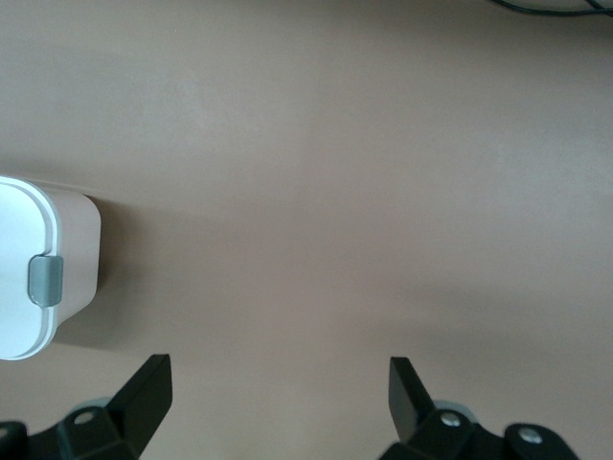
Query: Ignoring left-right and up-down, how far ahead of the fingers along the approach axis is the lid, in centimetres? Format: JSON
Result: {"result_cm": 29.6}
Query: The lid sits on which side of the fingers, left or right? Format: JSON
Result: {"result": "left"}
